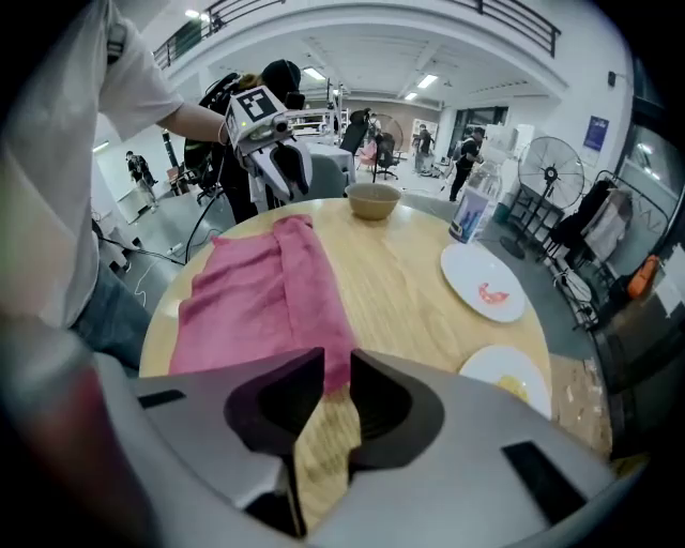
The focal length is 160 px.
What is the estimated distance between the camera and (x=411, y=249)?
0.830 ft

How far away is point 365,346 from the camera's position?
0.149 m

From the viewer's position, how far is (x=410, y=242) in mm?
268

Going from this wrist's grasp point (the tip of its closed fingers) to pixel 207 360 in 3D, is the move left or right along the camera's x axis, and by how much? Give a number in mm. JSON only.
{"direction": "left", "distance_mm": 133}

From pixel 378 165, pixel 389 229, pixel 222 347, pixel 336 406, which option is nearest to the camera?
pixel 336 406

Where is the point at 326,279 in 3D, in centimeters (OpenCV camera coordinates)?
(-1.6, 1.2, 19.3)

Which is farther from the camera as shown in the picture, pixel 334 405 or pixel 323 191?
pixel 323 191

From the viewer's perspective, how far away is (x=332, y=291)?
183mm

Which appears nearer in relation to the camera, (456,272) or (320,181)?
(456,272)

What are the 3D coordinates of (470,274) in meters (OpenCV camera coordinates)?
(0.200, 0.007, 0.208)

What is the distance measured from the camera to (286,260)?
22.1 centimetres

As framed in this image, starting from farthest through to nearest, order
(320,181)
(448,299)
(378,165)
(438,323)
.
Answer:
1. (378,165)
2. (320,181)
3. (448,299)
4. (438,323)

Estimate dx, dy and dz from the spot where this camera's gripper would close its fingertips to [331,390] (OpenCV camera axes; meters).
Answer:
(-0.001, 0.053, 0.016)

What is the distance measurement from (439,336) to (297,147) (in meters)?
0.354

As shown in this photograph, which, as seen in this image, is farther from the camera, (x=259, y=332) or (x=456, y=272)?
(x=456, y=272)

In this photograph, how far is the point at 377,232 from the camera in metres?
0.287

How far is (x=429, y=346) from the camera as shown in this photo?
146 mm

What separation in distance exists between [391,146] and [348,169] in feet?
10.506

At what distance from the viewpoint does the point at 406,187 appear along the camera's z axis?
3.211m

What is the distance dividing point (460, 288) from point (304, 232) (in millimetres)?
247

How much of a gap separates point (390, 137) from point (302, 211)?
3.933 m

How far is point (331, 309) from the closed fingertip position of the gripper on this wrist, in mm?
60

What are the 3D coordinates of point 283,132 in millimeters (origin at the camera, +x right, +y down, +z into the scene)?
(-97, -234, 216)

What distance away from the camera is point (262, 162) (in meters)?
0.218

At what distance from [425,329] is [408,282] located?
0.068 metres

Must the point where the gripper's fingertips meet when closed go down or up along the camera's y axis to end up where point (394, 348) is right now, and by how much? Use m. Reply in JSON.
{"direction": "down", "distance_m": 0.025}

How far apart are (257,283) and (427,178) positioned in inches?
210.79
